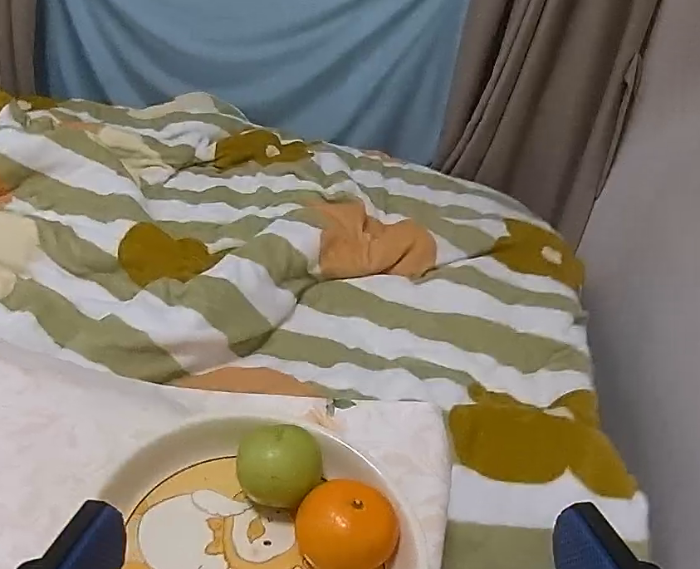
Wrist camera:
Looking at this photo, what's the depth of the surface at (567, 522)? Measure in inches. roughly 3.8 in
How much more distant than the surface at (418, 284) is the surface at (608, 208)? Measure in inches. roughly 10.6 in
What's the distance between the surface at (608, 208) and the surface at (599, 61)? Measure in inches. roughly 14.9 in
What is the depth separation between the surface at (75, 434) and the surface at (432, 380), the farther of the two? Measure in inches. roughly 11.9 in
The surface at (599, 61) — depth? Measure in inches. roughly 42.6 in
